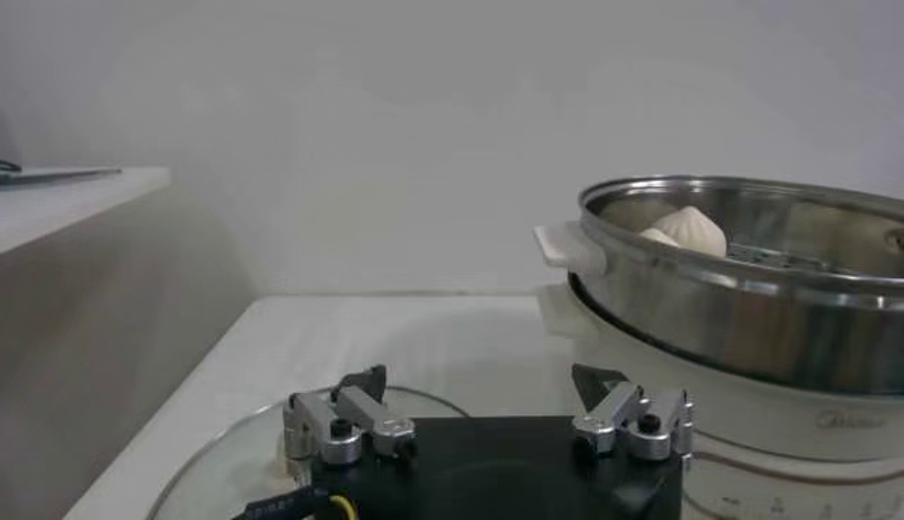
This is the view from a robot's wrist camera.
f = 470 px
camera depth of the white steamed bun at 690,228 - 17.9 inches
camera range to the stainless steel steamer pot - 10.1 inches
